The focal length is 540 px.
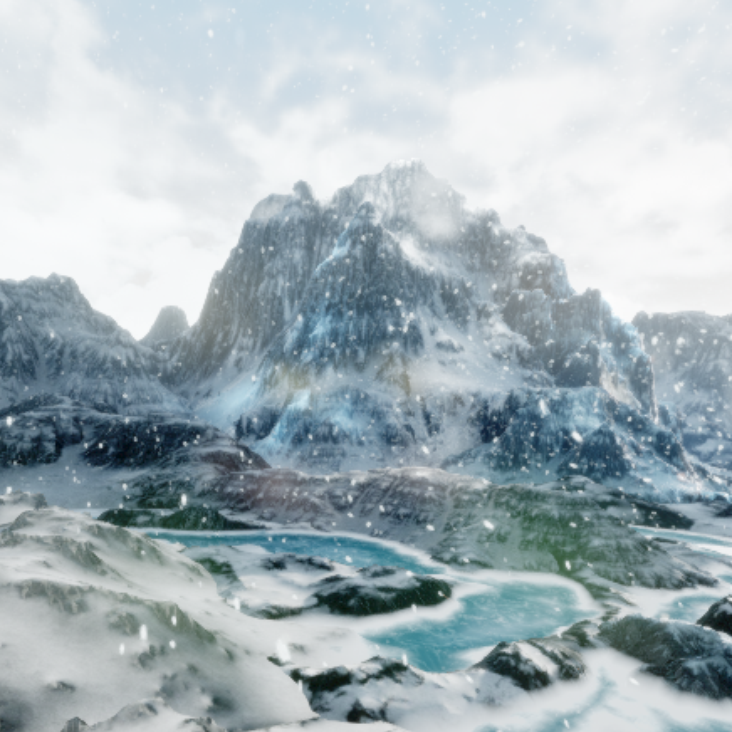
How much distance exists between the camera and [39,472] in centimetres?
1651

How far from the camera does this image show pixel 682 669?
6025 mm

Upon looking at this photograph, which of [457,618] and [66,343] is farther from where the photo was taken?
[66,343]

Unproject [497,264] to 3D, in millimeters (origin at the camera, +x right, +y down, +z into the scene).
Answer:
(12411, -9287, 52397)

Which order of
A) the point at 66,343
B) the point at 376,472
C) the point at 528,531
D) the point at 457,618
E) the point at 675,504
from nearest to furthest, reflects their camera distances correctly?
the point at 457,618
the point at 528,531
the point at 376,472
the point at 675,504
the point at 66,343

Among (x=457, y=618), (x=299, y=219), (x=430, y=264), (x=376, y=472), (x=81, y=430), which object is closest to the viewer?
(x=457, y=618)

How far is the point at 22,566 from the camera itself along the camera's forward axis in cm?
576

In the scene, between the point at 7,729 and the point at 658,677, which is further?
the point at 658,677

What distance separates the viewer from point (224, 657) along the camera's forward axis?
5.21 metres

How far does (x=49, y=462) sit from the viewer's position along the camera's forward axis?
17.3 metres

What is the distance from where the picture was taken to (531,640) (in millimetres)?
6477

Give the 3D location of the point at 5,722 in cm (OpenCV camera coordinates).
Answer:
(-250, 248, 343)

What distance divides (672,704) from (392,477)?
10.5 m

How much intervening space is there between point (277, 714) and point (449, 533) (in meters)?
8.44

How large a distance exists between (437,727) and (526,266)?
48.0m

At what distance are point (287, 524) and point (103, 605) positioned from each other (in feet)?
28.8

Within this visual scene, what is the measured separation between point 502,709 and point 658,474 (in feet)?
72.5

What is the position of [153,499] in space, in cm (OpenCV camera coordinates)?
(-613, 389, 1505)

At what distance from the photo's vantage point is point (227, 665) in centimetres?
509

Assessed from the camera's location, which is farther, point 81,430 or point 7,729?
point 81,430

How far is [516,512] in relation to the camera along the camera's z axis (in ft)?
41.5

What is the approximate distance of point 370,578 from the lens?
27.5ft

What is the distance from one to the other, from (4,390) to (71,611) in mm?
31168
